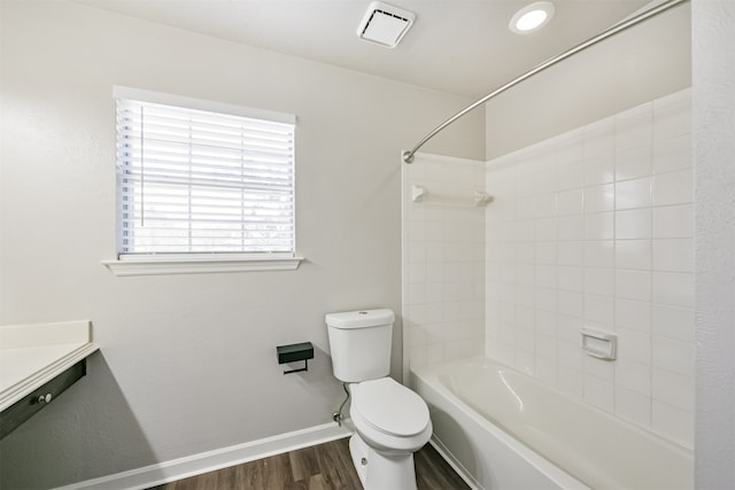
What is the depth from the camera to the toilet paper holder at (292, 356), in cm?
160.7
